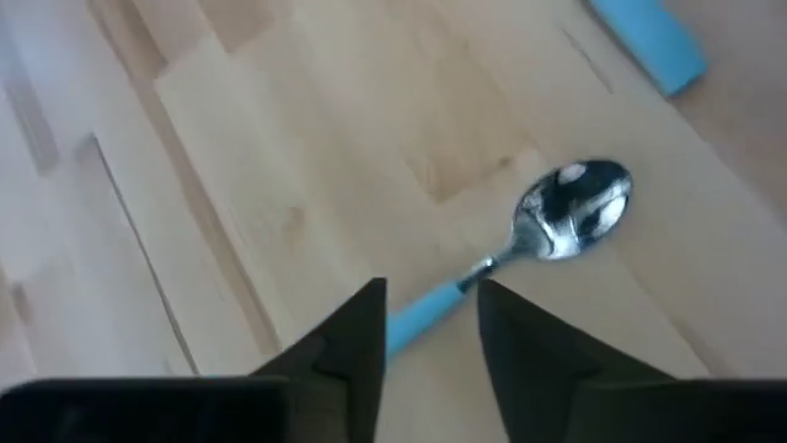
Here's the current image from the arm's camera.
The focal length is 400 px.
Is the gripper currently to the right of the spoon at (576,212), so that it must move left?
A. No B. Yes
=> A
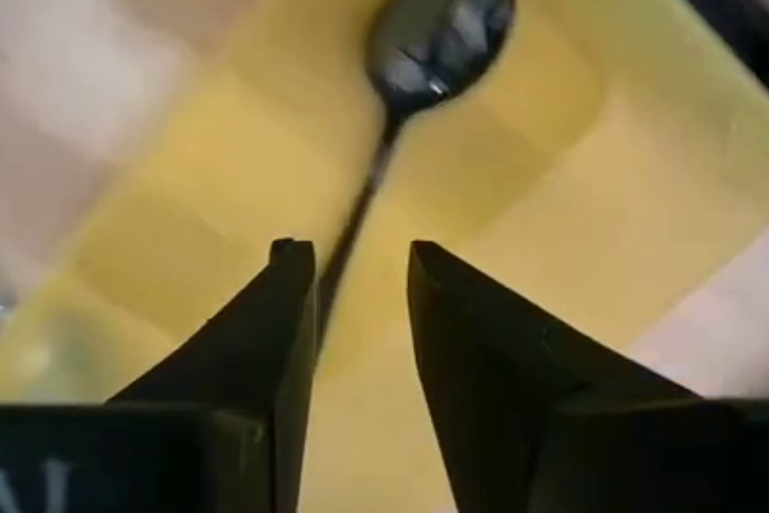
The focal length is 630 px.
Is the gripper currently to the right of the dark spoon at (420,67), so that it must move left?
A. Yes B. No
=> B
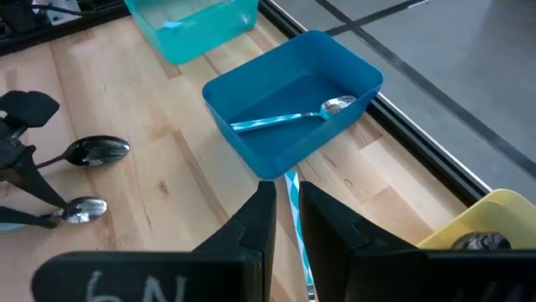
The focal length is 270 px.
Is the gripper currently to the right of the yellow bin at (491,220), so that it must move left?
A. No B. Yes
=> A
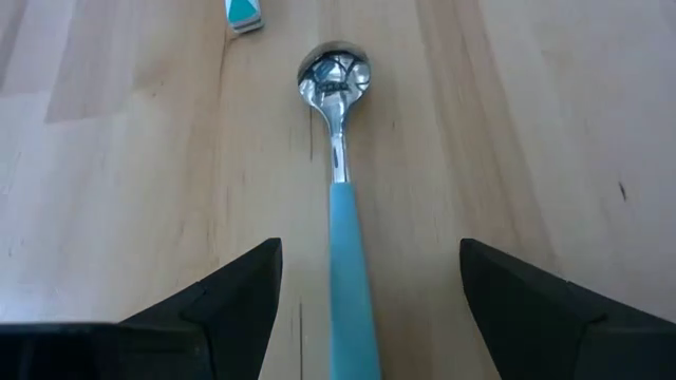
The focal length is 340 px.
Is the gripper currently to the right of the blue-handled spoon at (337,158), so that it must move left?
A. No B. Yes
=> B
